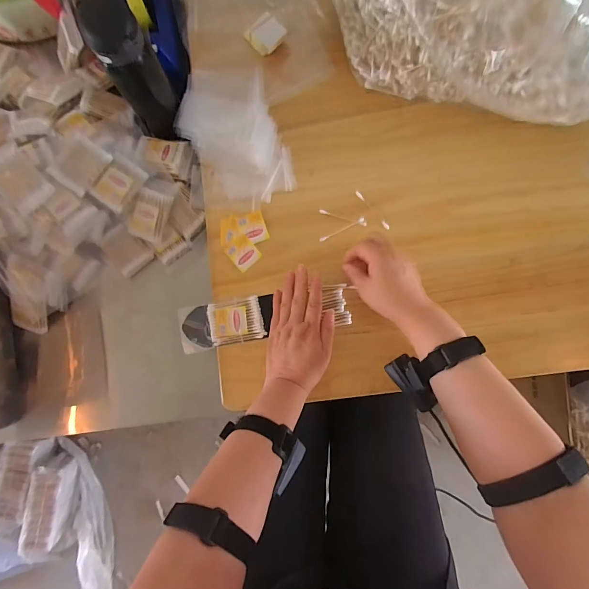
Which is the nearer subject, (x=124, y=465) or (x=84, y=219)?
(x=84, y=219)

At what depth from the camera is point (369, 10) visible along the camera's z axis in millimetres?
452

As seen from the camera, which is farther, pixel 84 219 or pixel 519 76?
pixel 84 219

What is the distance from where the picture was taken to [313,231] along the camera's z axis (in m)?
0.51

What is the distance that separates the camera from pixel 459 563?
817 mm

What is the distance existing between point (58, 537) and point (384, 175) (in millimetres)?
1122

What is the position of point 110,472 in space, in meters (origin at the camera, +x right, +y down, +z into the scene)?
(-0.503, 0.490, 0.938)

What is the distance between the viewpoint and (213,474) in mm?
327

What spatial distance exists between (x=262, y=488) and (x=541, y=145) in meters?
0.60

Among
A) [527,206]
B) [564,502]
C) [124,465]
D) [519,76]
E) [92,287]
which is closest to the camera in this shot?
[564,502]

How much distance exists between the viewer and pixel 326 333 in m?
0.46

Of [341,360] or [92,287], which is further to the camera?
[92,287]

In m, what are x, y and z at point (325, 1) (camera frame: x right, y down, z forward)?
(0.047, -0.429, 0.531)

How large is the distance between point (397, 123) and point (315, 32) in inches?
7.26

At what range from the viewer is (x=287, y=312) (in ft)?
1.54

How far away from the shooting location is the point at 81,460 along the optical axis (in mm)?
929

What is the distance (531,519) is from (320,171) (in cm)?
47.2

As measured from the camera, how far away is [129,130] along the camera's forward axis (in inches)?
21.34

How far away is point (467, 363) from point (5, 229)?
0.63 m

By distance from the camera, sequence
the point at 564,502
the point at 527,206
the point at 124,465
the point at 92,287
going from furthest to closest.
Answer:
1. the point at 124,465
2. the point at 92,287
3. the point at 527,206
4. the point at 564,502

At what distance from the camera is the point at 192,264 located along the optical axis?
1.826 feet

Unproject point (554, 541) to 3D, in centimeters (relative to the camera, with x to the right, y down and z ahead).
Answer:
(20.5, 19.5, 25.8)

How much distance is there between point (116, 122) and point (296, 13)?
0.31 metres
